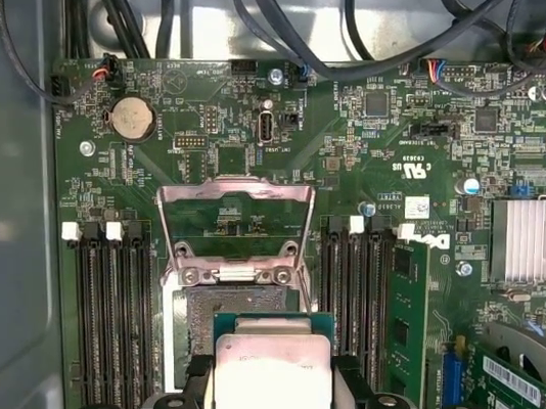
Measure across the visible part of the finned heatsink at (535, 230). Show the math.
Physical size ≈ 4.2 cm
Endpoints: (535, 200), (535, 281)
Size in pixels = 281 − 200 = 81 px
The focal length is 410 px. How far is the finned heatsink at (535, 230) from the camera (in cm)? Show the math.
Depth = focal length × physical size / size in pixels = 410 × 4.2 / 81 = 21.3 cm
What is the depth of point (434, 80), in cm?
19.0
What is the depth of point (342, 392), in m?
0.131
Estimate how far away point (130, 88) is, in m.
0.202
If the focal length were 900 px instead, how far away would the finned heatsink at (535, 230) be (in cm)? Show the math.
Depth = focal length × physical size / size in pixels = 900 × 4.2 / 81 = 46.7 cm
